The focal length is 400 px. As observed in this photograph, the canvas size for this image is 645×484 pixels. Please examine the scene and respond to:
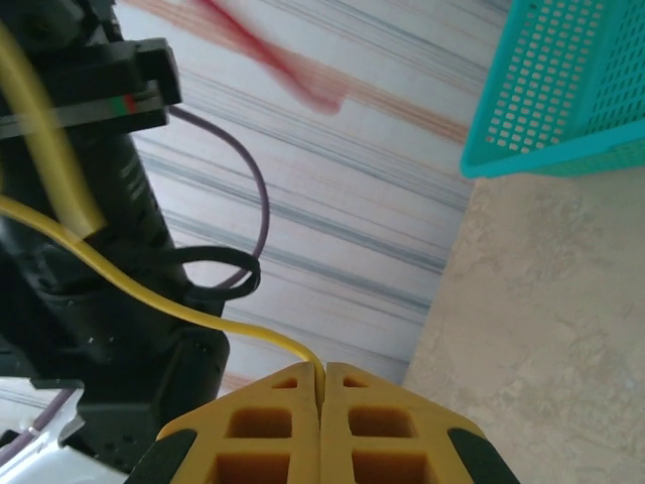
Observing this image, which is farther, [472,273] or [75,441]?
[472,273]

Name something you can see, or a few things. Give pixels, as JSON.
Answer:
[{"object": "yellow cable", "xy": [242, 329]}]

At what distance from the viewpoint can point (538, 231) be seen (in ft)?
1.455

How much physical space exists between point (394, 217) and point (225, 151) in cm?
29.9

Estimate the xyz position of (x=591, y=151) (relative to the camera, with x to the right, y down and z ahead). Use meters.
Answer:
(0.184, -0.059, 0.267)

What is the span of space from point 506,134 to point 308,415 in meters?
0.450

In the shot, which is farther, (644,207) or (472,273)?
(472,273)

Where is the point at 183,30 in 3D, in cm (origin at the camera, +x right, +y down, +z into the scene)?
(-20.8, -31.9, 60.3)

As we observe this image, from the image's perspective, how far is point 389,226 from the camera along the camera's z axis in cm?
67.6

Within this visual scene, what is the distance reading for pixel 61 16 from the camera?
0.327 ft

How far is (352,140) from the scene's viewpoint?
656 mm

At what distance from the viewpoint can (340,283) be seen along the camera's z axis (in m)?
0.673

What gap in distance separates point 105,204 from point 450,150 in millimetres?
637

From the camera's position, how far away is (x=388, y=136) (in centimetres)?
66.3

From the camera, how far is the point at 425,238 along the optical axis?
27.02 inches

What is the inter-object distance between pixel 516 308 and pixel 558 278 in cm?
6.2

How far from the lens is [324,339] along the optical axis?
677 millimetres

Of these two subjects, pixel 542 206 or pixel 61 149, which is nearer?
pixel 61 149
